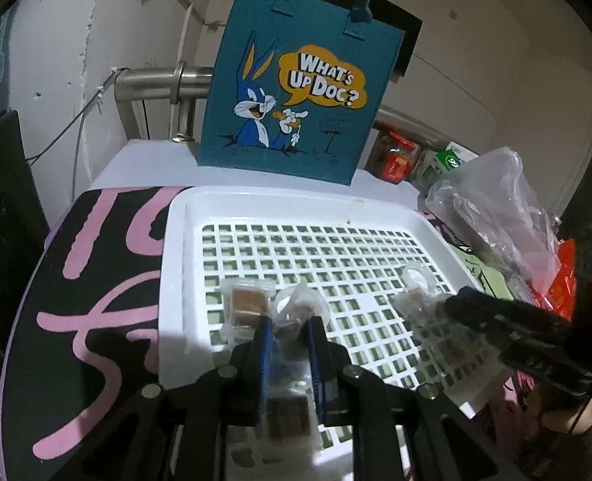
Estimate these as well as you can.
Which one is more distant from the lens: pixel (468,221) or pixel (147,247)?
pixel (468,221)
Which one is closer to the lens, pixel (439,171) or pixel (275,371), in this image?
pixel (275,371)
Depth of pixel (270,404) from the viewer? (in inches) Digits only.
4.2
